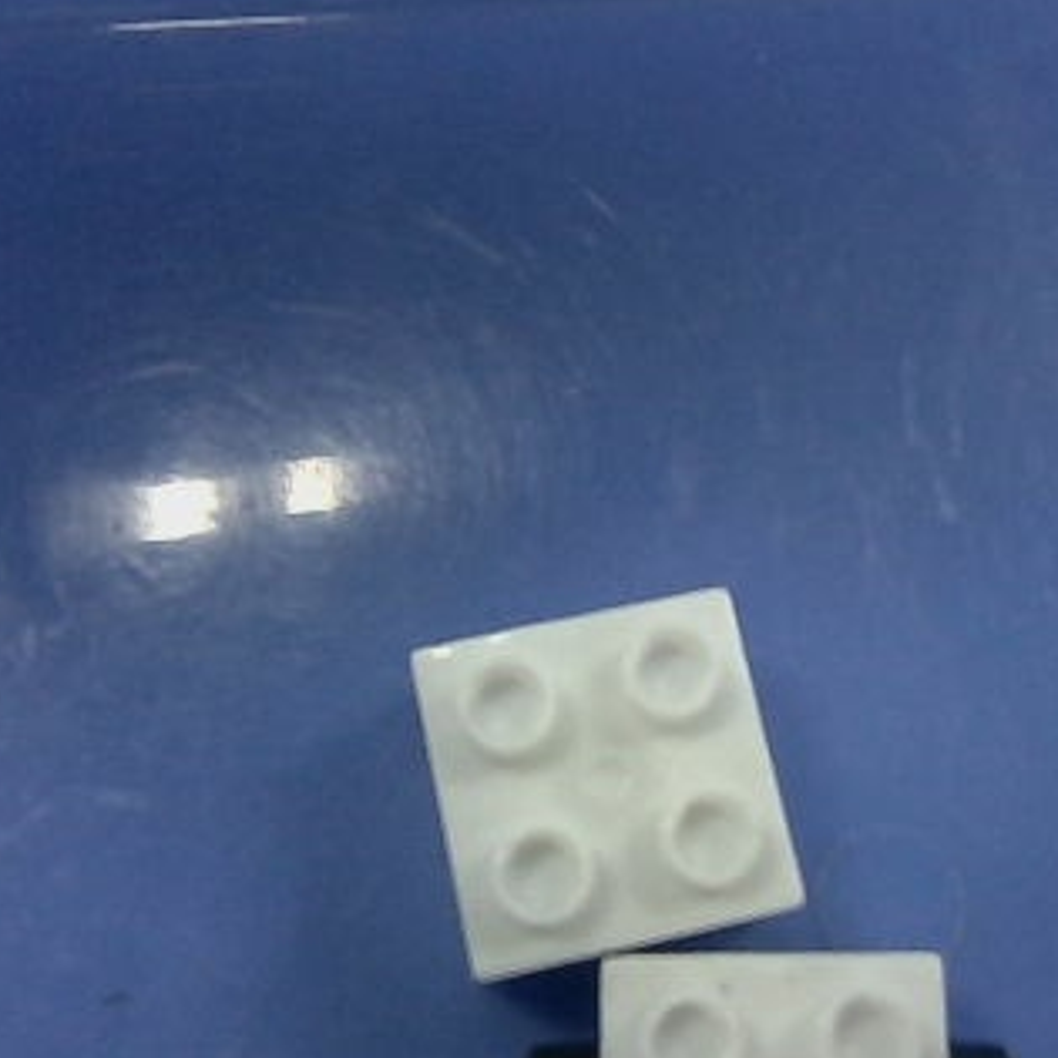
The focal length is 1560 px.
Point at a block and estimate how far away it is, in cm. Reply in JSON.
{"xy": [612, 807], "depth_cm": 14.8}
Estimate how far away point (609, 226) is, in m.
0.187
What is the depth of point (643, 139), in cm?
19.1
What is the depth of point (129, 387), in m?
0.176
